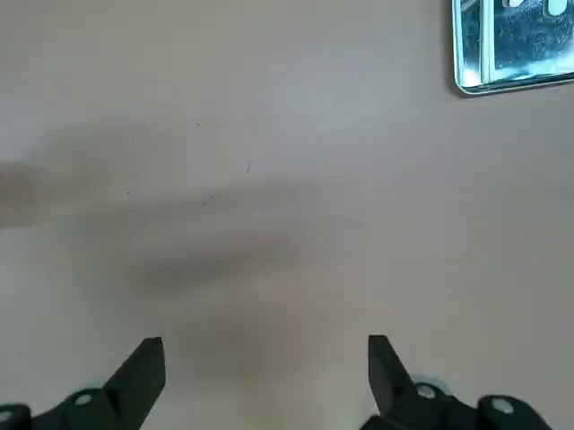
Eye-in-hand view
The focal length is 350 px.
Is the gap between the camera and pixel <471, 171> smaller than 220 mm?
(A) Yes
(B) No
(B)
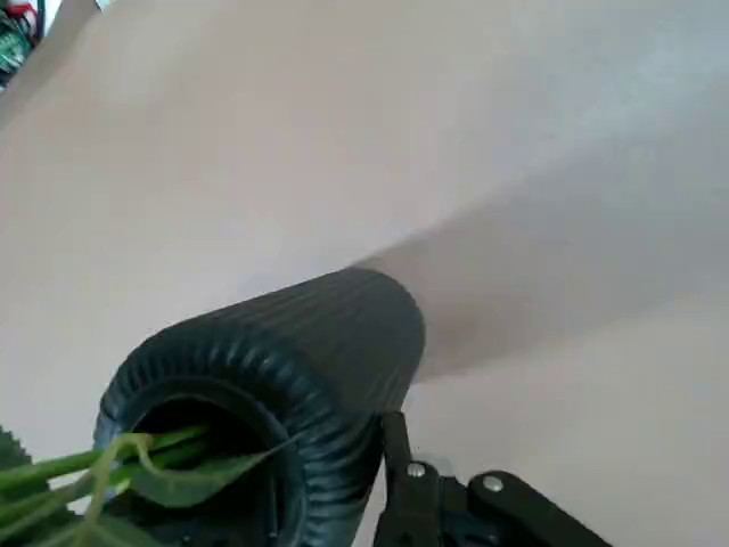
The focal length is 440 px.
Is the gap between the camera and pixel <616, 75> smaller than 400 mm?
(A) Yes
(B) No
(A)
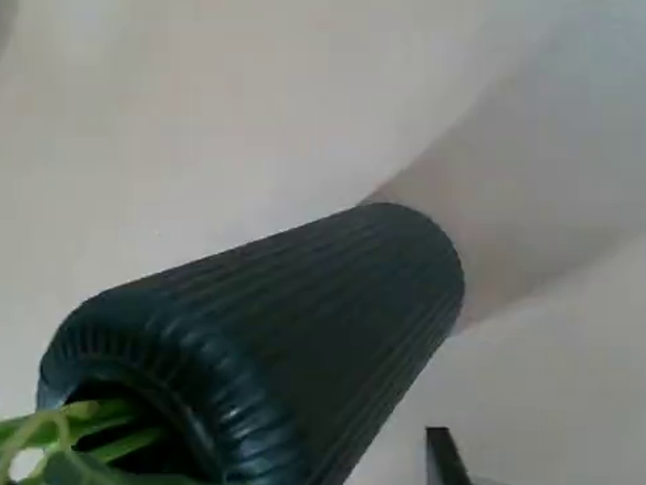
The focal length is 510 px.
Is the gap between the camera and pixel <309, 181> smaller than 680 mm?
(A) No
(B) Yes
(B)
